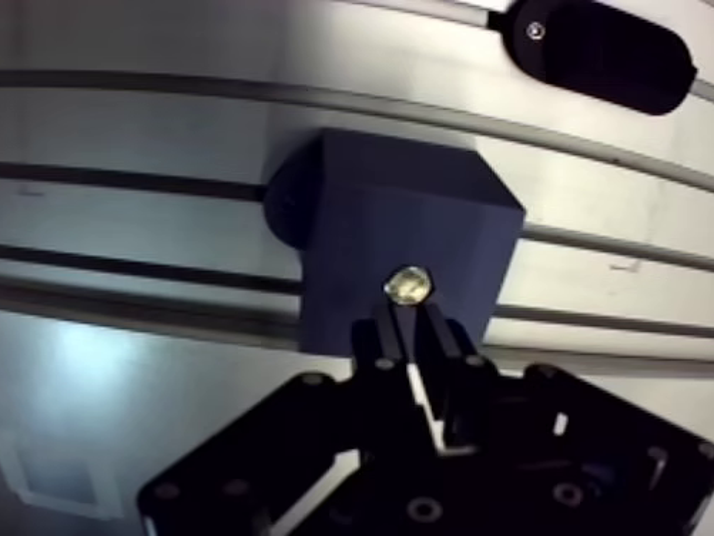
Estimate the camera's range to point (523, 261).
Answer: Around 0.285 m.
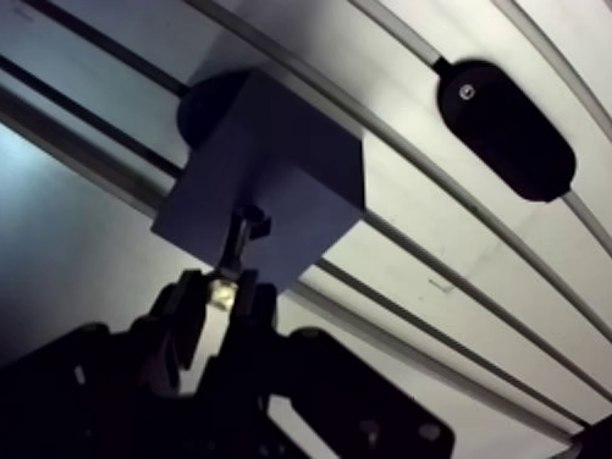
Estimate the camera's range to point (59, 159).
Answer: Around 0.267 m.
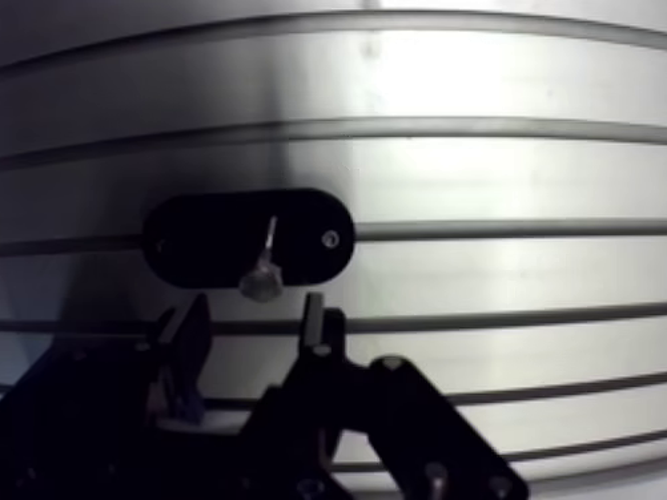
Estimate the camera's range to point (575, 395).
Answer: Around 0.271 m.
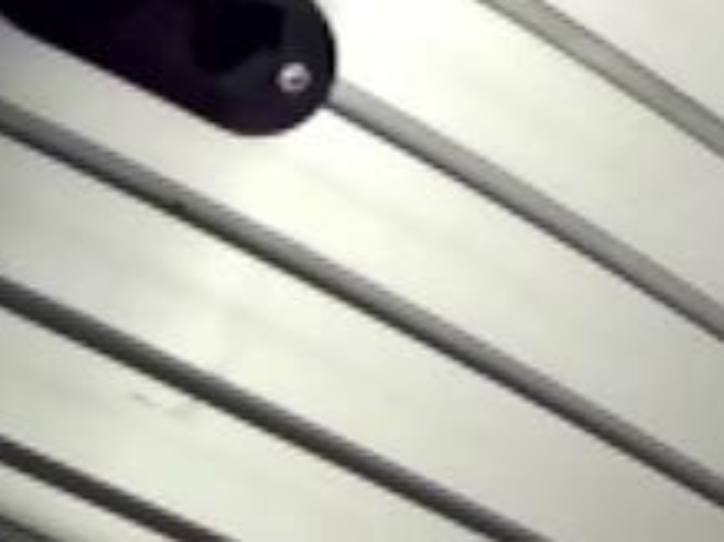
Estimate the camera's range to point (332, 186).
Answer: Around 0.374 m.
